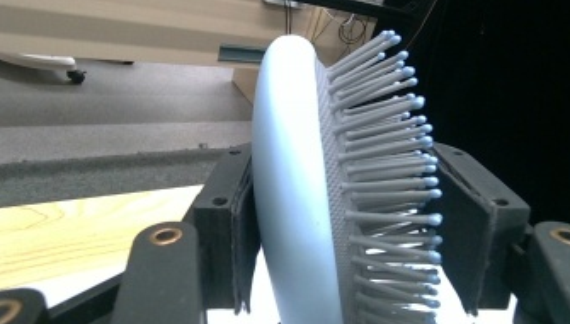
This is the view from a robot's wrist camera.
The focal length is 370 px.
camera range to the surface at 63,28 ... 109.3 centimetres
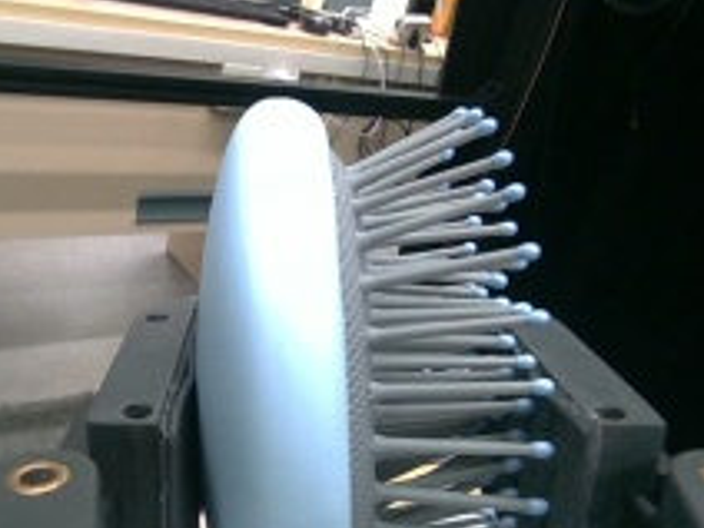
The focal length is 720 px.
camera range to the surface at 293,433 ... 7.3 centimetres
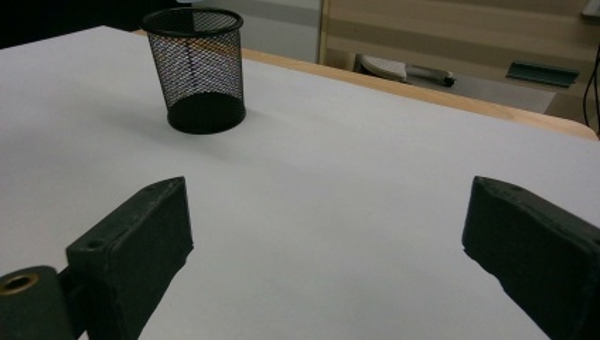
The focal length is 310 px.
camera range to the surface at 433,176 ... 26.9 centimetres
